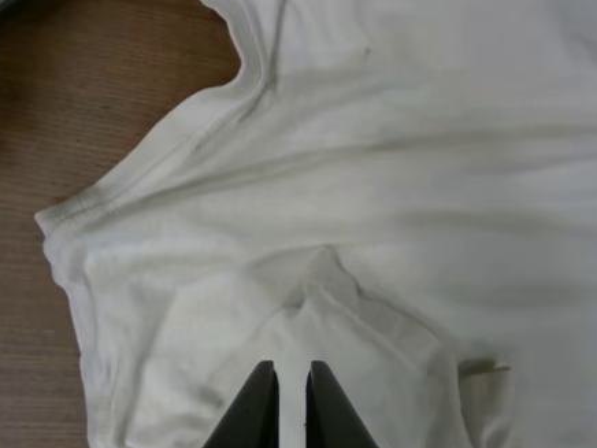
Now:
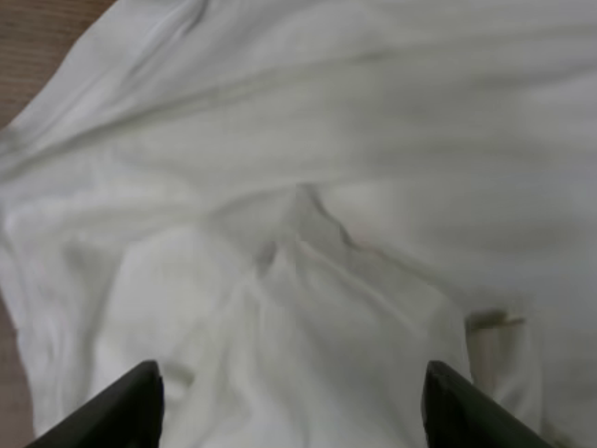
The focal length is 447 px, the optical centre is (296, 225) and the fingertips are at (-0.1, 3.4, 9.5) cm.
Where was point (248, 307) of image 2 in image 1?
[274, 343]
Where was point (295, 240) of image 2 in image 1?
[319, 290]
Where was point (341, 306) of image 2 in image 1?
[353, 346]
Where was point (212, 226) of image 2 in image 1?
[250, 275]
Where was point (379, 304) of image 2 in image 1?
[385, 347]
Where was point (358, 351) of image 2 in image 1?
[365, 388]
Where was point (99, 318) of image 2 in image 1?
[150, 346]
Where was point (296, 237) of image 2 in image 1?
[320, 287]
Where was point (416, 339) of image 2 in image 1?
[415, 378]
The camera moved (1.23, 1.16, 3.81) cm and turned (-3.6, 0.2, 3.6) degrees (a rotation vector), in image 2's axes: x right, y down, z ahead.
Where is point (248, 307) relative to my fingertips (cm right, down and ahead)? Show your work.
Same point in image 1: (274, 343)
Lens distortion: small
With the camera's turn undone = (274, 343) rotated by (3.6, -0.2, -3.6) degrees = (279, 315)
Shift in x = 279 - 248 = 31 px
Pixels from centre = 279 - 296 = -17 px
Depth = (focal length * move right - pixels from centre * move ahead) / shift = (447 * 1.23 - (-17) * 3.81) / 31 = (549.81 - (-64.77)) / 31 = 614.58 / 31 = 19.8 cm
Right of the camera = (x - centre x) * depth / focal length = (248 - 296) * 19.8 / 447 = -2.1 cm
Down from the camera = (y - centre y) * depth / focal length = (307 - 225) * 19.8 / 447 = 3.6 cm
From the fingertips = (right, down, depth) - fingertips = (-2.1, 3.6, 19.8) - (-0.1, 3.4, 9.5) = (-2.0, 0.2, 10.3) cm
Between the fingers? no
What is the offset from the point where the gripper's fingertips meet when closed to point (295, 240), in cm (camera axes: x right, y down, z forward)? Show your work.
Same point in image 1: (319, 290)
Lens distortion: small
With the camera's turn undone = (319, 290) rotated by (3.6, -0.2, -3.6) degrees = (320, 260)
Shift in x = 320 - 295 = 25 px
Pixels from centre = 320 - 296 = 24 px
Depth = (focal length * move right - pixels from centre * move ahead) / shift = (447 * 1.23 - 24 * 3.81) / 25 = (549.81 - 91.44) / 25 = 458.37 / 25 = 18.3 cm
Right of the camera = (x - centre x) * depth / focal length = (295 - 296) * 18.3 / 447 = 0.0 cm
Down from the camera = (y - centre y) * depth / focal length = (240 - 225) * 18.3 / 447 = 0.6 cm
From the fingertips = (right, down, depth) - fingertips = (0.0, 0.6, 18.3) - (-0.1, 3.4, 9.5) = (0.1, -2.8, 8.8) cm
Between the fingers? no
